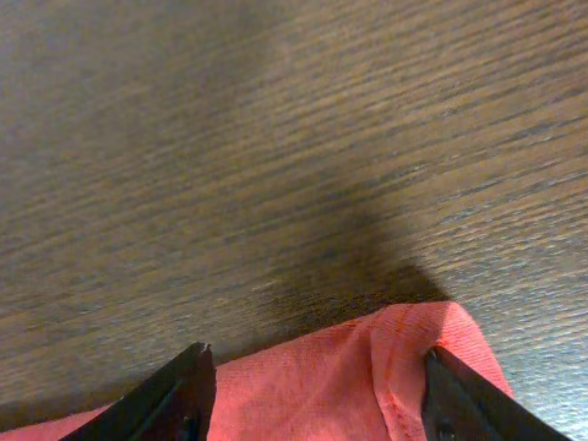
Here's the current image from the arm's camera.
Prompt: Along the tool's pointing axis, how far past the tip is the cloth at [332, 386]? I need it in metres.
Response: 0.005

